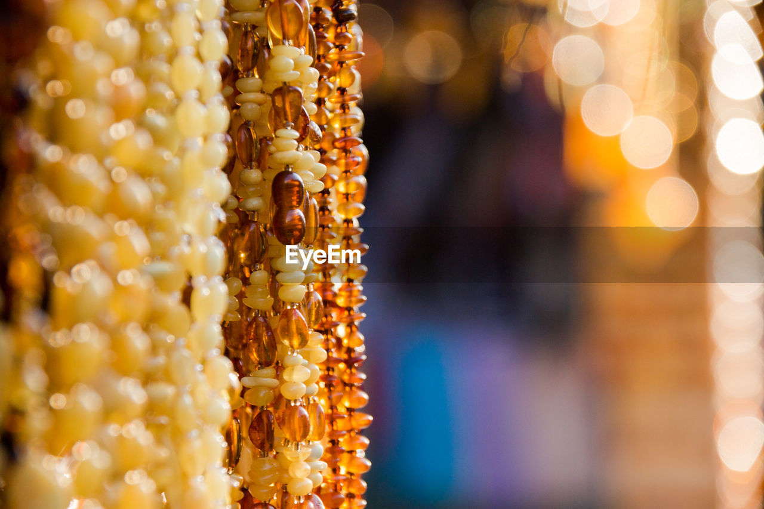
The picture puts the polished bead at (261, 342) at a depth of 28 cm.
